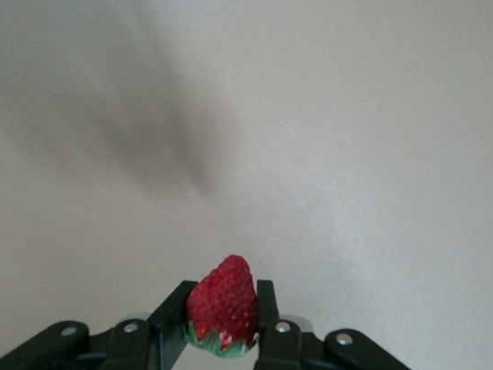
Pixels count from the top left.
The photo places the red strawberry at [223, 302] at a depth of 5 inches.
Measured in 3D, the distance from the red strawberry at [223, 302] to the spot at [449, 158] is 8 inches.
From where the picture was taken, the spot at [102, 255] is about 10 inches away.
The camera is separated from the spot at [475, 275] by 11 inches.
The actual distance between the spot at [229, 115] and the spot at [333, 52] is close to 3 inches.
Measured from the camera, the spot at [333, 52] is 9 inches away.
In camera coordinates, the spot at [449, 158] has a depth of 10 inches.
The camera depth at the spot at [258, 120] is 9 inches.
